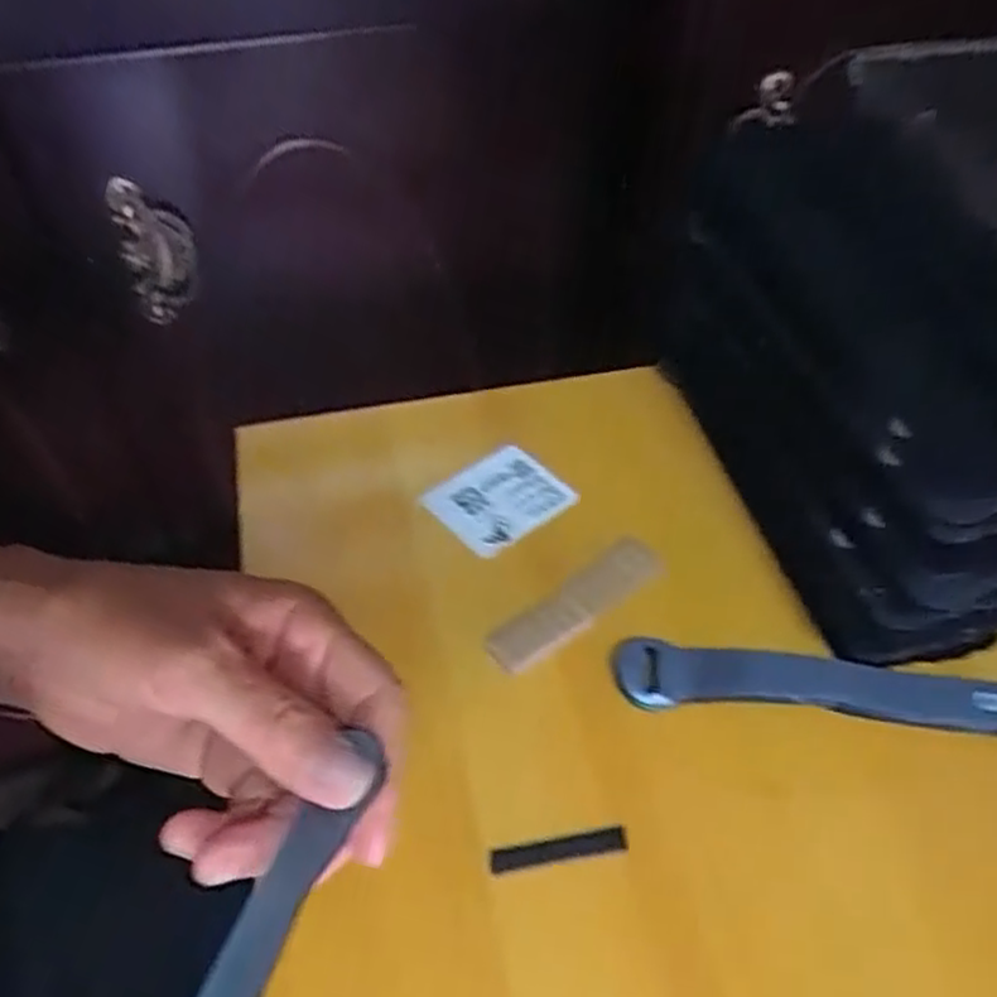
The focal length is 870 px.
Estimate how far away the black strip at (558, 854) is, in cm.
29.8
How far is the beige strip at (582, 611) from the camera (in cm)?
36.4
